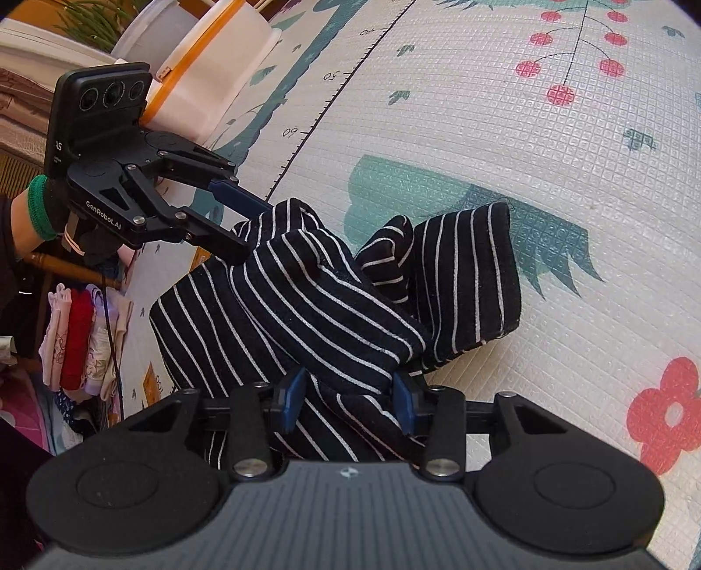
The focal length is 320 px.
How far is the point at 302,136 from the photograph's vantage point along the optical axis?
36.0cm

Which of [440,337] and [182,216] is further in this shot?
[182,216]

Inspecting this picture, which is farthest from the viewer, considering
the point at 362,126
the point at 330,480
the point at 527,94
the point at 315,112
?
the point at 315,112

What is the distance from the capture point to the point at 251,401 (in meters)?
0.091

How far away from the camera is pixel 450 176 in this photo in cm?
22.1

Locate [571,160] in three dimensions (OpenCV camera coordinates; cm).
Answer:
(14.9, -8.9, 16.4)

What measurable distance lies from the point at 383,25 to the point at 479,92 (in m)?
0.253

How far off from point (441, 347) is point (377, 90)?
290mm

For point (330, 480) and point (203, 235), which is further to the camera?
point (203, 235)

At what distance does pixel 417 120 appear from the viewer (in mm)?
255

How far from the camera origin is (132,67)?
0.537 feet

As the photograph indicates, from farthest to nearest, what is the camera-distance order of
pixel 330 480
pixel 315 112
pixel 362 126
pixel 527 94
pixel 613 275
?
pixel 315 112 → pixel 362 126 → pixel 527 94 → pixel 613 275 → pixel 330 480

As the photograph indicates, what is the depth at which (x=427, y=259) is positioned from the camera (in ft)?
0.551

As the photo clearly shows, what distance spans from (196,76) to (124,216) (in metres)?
0.601

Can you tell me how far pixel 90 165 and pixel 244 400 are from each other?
7.83 inches

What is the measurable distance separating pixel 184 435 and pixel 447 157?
0.797ft

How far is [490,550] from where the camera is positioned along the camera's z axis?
34 millimetres

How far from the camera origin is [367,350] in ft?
0.475

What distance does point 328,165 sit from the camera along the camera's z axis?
31.1 cm

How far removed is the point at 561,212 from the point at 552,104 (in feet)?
0.320

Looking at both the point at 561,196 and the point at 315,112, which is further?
the point at 315,112

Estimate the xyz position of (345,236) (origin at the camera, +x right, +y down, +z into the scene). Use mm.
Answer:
(0, -48, 267)

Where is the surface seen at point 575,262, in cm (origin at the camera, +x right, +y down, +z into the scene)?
(13.2, -1.9, 15.3)
